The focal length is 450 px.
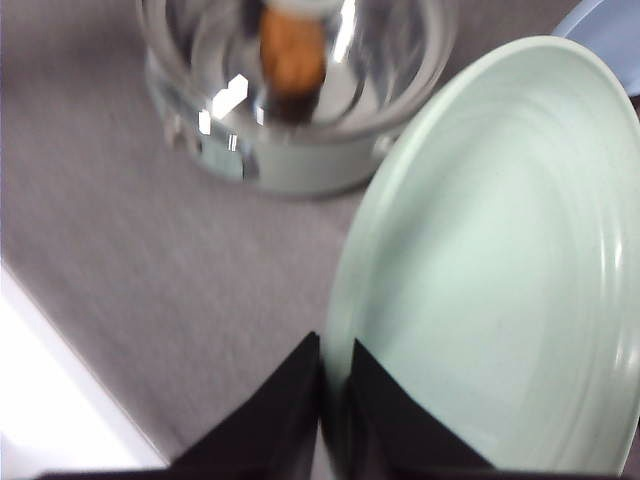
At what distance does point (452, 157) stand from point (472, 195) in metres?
0.020

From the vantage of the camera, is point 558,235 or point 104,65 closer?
point 558,235

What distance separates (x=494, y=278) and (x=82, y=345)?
1.152 feet

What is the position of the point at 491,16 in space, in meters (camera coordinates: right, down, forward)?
(0.193, -0.263, 0.538)

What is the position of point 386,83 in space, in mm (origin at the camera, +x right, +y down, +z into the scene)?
(54, -146, 426)

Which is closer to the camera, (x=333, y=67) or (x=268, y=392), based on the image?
(x=268, y=392)

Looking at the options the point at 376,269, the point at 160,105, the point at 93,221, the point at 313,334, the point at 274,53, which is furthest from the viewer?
the point at 93,221

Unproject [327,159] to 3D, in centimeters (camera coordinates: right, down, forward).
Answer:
(-0.1, -6.0, 34.4)

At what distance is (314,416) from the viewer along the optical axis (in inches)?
3.73

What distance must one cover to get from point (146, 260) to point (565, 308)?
0.340 metres

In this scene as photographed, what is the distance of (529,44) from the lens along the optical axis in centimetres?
13.7

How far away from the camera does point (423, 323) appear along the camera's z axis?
156 millimetres

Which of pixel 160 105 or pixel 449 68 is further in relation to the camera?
pixel 449 68

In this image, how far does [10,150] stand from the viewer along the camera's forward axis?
16.25 inches

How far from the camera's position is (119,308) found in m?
0.395

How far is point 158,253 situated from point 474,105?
338mm

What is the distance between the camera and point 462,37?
0.524 meters

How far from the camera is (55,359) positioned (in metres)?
0.378

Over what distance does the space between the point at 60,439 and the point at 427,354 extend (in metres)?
0.347

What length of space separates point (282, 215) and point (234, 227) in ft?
0.154

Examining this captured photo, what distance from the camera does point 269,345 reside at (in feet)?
1.325

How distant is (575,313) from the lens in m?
0.198

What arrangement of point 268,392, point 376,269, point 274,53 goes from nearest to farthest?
point 268,392 < point 376,269 < point 274,53
